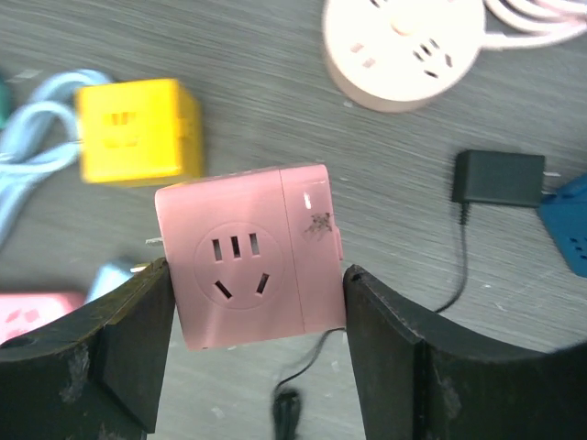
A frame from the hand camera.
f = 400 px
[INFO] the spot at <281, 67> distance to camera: 290 mm
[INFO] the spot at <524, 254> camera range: 288 mm
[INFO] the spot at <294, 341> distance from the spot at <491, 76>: 235 mm
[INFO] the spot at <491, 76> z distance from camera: 287 mm
